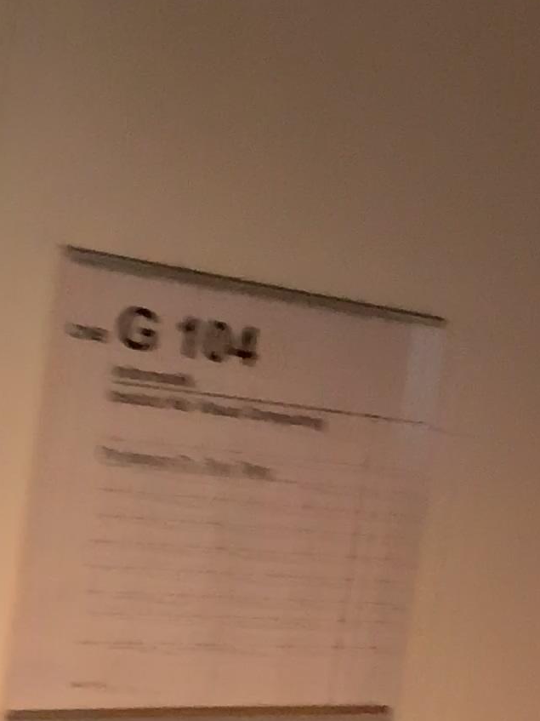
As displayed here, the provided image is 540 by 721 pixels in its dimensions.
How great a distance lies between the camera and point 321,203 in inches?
27.0

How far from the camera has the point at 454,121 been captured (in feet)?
2.36

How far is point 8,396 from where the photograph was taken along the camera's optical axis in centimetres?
61

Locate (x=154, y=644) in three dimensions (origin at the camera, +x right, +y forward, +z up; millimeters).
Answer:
(-55, 651, -137)

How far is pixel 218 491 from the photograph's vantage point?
2.18ft

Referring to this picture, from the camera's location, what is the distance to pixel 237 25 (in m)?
0.66

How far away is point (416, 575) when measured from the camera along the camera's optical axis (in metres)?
0.73

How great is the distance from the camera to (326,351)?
2.26ft

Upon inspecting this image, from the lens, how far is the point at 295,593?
686 mm

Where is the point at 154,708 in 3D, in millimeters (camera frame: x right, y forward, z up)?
(-56, 651, -168)

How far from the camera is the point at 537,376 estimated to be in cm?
76
